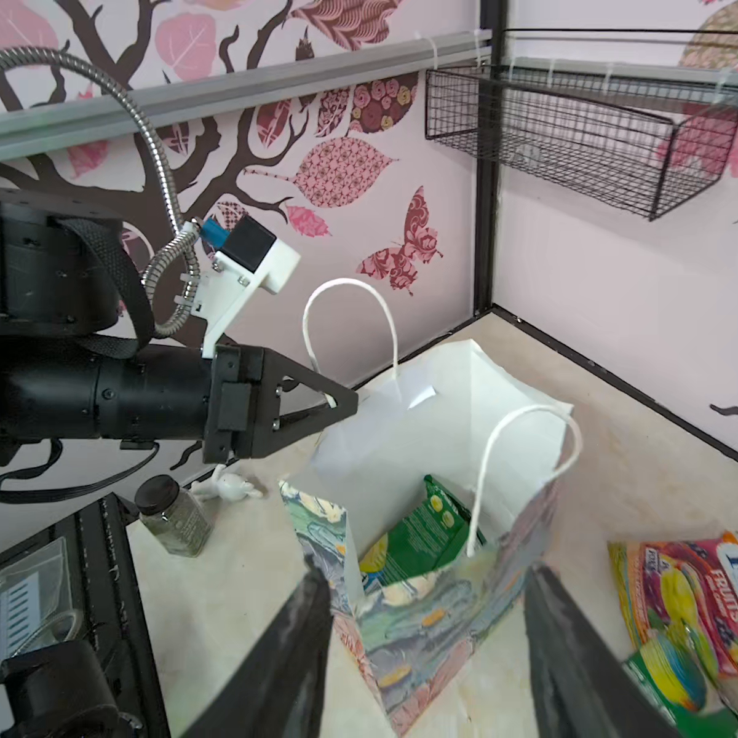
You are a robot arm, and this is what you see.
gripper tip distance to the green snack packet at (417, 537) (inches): 14.5
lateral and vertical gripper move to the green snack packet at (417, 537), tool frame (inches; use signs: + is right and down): [-0.1, 10.8]
